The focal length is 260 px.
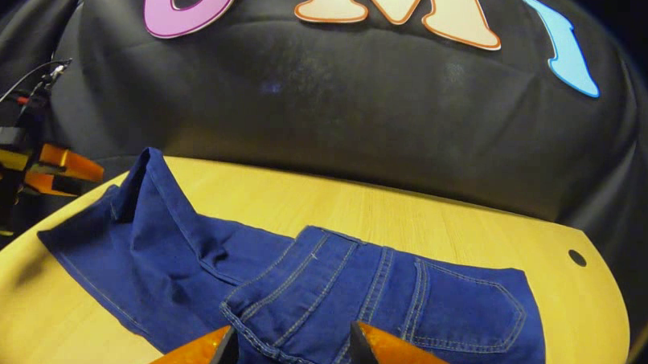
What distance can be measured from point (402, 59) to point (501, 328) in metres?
0.435

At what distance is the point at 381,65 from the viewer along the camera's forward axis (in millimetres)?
386

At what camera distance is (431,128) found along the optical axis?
1.376 ft

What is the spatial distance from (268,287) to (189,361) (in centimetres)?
12.4

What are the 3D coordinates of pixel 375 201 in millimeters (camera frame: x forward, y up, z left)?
(442, -37, -90)

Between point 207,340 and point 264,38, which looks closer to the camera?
point 207,340

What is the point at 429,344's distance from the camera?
0.490 feet

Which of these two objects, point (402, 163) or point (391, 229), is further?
point (402, 163)

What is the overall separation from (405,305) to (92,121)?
906 millimetres

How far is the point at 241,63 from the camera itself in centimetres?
41.8

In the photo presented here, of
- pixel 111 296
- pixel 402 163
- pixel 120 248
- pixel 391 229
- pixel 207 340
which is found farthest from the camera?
pixel 402 163

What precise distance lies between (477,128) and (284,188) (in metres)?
0.378

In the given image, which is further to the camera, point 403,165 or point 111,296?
point 403,165

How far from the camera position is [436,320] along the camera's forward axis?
0.566ft

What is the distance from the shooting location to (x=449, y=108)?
1.295 feet

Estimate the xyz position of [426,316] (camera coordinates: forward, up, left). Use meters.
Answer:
(0.177, -0.124, -0.091)

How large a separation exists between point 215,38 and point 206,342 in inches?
20.90

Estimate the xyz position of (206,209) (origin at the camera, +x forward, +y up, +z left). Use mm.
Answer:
(377, -46, 188)

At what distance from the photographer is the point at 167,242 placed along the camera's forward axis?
0.250 meters

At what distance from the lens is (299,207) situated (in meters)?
0.403

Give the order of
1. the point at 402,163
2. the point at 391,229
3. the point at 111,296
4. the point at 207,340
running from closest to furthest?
the point at 207,340
the point at 111,296
the point at 391,229
the point at 402,163

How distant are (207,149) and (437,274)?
1.720 feet

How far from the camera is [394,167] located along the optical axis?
0.476 m
